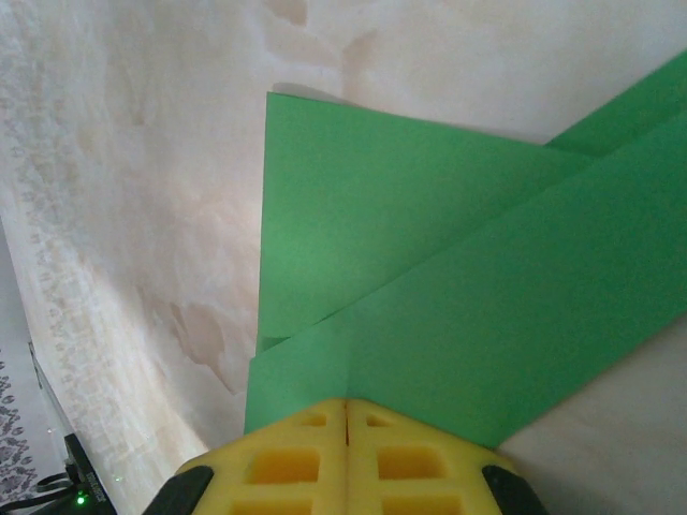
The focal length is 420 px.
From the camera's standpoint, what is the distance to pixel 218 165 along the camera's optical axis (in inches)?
4.39

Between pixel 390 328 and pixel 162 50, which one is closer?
pixel 390 328

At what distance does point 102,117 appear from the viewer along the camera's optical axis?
0.551 feet

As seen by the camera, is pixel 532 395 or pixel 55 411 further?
pixel 55 411

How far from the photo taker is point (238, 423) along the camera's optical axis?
5.52 inches

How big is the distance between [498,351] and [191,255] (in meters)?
0.103

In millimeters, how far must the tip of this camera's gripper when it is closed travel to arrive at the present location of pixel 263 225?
48

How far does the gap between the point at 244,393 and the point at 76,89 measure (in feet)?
0.505

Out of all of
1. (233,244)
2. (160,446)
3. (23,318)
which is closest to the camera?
(233,244)

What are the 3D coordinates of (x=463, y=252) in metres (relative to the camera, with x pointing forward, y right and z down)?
(0.064, 0.018, -0.001)

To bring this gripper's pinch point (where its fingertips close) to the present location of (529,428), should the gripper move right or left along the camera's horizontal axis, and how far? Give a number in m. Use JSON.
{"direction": "right", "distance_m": 0.028}

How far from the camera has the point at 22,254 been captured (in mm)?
445

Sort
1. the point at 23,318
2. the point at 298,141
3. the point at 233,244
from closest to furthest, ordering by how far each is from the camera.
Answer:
the point at 298,141, the point at 233,244, the point at 23,318

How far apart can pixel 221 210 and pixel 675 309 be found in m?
0.100

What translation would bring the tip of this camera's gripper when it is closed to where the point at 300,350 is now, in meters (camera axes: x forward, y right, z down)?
(0.007, -0.011, -0.014)

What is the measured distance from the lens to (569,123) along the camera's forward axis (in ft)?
0.165

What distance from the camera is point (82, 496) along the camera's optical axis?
417 millimetres

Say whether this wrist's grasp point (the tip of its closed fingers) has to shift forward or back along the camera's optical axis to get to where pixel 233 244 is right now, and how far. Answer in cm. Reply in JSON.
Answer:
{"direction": "forward", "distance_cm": 2.2}

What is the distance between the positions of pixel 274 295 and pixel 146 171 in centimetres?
7.9

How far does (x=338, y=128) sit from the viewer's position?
0.250 feet

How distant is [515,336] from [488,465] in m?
0.021

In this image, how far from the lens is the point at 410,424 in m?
0.077

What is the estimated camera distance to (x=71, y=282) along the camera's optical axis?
28.8 centimetres

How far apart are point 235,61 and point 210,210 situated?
0.042 metres

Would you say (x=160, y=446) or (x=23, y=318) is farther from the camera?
(x=23, y=318)

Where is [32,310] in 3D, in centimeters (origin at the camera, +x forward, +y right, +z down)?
(48.6, -36.2, 5.6)

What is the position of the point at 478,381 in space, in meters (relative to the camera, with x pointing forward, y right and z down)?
(0.068, 0.022, 0.019)
